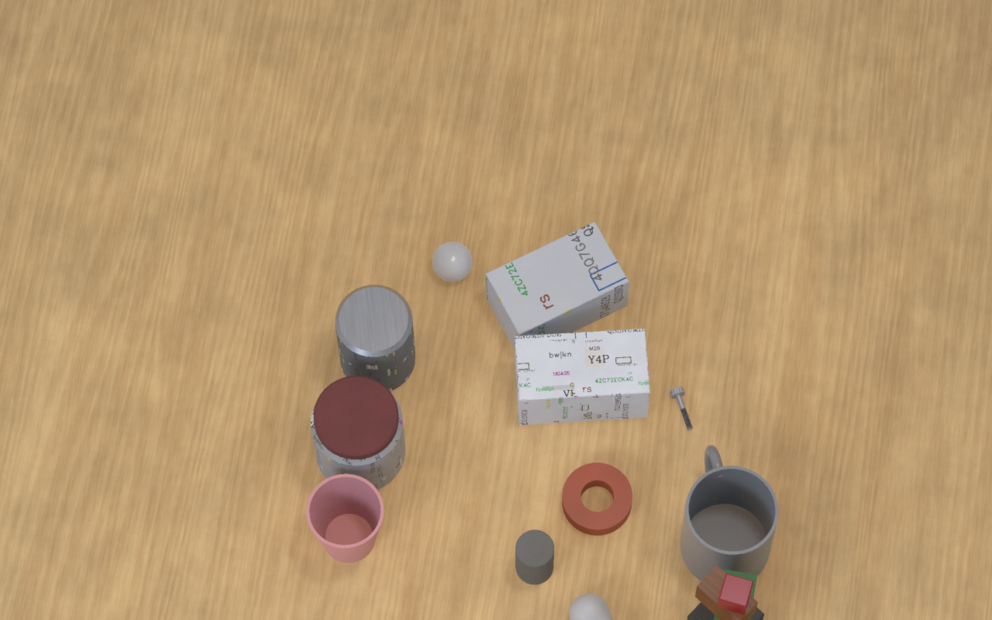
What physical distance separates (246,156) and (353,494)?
39.3 cm

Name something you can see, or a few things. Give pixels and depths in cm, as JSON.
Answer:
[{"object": "cylinder", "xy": [534, 557], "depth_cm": 318.8}]

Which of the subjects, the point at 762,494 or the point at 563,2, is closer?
the point at 762,494

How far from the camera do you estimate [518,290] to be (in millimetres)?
3280

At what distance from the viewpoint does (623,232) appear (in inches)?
132.78

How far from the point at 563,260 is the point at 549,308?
5.3 cm

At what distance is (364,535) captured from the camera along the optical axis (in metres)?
3.255

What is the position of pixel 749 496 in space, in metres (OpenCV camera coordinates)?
(0.242, 0.178, 3.222)

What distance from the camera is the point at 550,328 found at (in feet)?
10.803

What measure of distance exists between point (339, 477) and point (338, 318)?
15.3cm

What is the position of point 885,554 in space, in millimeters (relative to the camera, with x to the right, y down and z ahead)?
(374, 235, 3249)

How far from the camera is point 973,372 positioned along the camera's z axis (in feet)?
10.881

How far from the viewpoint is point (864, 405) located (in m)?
3.305

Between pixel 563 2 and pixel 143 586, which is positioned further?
pixel 563 2

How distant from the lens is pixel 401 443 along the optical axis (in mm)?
3230

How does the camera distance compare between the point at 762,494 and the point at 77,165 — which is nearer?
the point at 762,494

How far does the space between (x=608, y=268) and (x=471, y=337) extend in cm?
15.7

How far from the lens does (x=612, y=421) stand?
10.827ft
